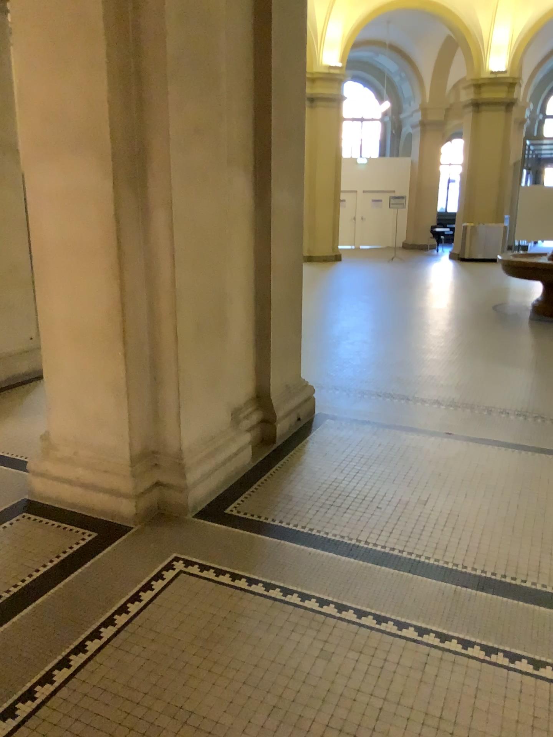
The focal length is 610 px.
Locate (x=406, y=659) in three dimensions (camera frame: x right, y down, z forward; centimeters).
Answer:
(46, 104, 213)

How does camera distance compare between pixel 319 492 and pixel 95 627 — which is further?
pixel 319 492

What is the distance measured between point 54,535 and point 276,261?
2.12m

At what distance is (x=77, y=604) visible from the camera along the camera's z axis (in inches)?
95.2

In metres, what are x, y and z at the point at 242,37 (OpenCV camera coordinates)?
(-0.19, -1.83, 3.46)

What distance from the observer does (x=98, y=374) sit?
306 centimetres

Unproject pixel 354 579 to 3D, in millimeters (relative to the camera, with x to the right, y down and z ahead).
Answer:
(337, 932, 2604)

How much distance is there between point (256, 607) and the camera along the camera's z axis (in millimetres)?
2410

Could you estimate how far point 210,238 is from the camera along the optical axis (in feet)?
10.6

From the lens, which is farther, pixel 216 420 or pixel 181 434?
pixel 216 420

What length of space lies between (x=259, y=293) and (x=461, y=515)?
183 cm

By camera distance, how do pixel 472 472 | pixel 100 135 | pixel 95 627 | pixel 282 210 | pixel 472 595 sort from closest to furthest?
pixel 95 627 → pixel 472 595 → pixel 100 135 → pixel 472 472 → pixel 282 210

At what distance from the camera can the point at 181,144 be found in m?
2.88

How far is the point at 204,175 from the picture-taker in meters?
3.10

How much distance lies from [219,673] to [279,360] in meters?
2.36

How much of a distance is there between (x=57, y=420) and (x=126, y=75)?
1751mm

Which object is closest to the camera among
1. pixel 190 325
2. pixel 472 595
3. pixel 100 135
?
pixel 472 595

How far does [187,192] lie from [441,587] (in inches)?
83.5

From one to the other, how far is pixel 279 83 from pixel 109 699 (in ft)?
11.0

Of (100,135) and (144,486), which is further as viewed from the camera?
(144,486)

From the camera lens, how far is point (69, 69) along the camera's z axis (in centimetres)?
273

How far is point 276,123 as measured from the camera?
3783mm

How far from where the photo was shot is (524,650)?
85.0 inches
